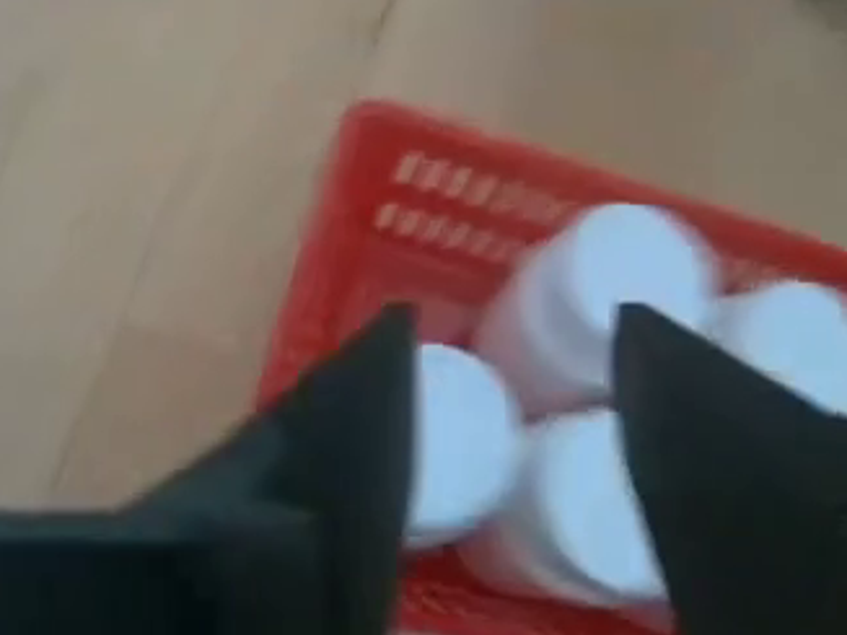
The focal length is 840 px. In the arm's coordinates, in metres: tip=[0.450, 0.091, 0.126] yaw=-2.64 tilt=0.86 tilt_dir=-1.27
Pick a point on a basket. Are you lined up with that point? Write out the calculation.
Basket: pixel (441, 198)
Where the gripper would land, going straight down: (403, 453)
Offset right in the picture: about 0.017 m
Offset up in the picture: about 0.074 m
Picture right, in the arm's axes = (cos(yaw), sin(yaw)) = (cos(-2.64), sin(-2.64)) = (-0.877, -0.481)
Picture up, in the arm's axes = (-sin(yaw), cos(yaw)) = (0.481, -0.877)
Move = offset right * picture right + offset up * picture up = 0.017 * (-0.877, -0.481) + 0.074 * (0.481, -0.877) = (0.021, -0.073) m
New position = tip + move = (0.450, 0.091) + (0.021, -0.073) = (0.471, 0.018) m
Length of the move = sqrt(0.021^2 + (-0.073)^2) = 0.076 m
Lined up (within 0.02 m)? 0.076 >= 0.02, so no
